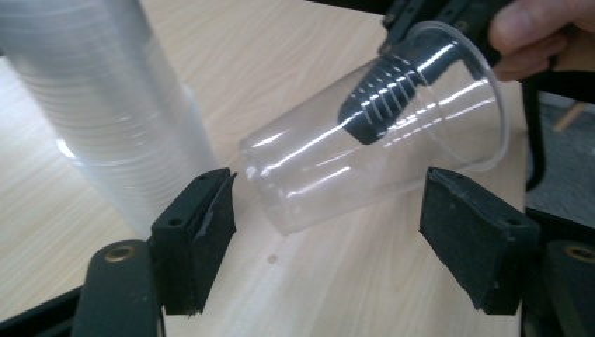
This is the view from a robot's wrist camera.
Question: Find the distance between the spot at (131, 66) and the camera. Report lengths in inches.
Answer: The camera sees the spot at (131, 66) at a depth of 5 inches.

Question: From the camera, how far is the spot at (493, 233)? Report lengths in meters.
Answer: In camera coordinates, the spot at (493, 233) has a depth of 0.07 meters.

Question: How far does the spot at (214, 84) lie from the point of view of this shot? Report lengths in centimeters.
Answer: The depth of the spot at (214, 84) is 34 centimeters.

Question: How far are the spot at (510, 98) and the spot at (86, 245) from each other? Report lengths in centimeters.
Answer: Straight-line distance, the spot at (510, 98) to the spot at (86, 245): 41 centimeters.

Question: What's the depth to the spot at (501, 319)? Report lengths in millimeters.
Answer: The estimated depth of the spot at (501, 319) from the camera is 179 millimeters.

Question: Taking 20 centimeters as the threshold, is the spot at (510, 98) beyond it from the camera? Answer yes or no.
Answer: yes

